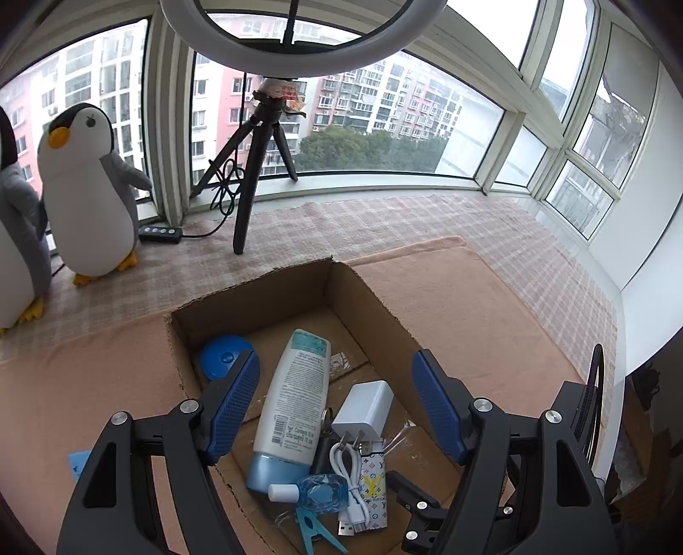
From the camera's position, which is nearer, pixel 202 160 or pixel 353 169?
pixel 202 160

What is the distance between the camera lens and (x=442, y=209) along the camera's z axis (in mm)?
554

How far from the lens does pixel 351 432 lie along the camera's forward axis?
172mm

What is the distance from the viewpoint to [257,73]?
0.188 metres

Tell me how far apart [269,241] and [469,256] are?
0.342m

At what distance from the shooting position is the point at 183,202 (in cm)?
32.2

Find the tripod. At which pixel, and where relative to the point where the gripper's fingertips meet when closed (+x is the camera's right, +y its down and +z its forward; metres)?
(255,171), offset (-0.093, -0.164, 0.144)

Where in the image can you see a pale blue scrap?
[78,465]

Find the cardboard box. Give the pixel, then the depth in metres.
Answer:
(264, 295), 0.220 metres

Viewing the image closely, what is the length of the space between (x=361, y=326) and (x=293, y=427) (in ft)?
0.376

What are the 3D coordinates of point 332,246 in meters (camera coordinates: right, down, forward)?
(-0.006, -0.052, 0.363)

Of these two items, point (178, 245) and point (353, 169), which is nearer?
point (178, 245)

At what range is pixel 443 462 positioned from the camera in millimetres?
182

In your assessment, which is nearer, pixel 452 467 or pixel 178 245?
pixel 452 467

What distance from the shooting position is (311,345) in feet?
0.704

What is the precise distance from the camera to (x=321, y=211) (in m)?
0.417

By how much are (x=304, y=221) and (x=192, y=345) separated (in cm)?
25.2

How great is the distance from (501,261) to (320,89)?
0.474 m

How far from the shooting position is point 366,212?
451 mm

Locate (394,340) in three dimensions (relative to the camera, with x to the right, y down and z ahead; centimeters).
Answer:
(4.9, 4.9, 21.5)
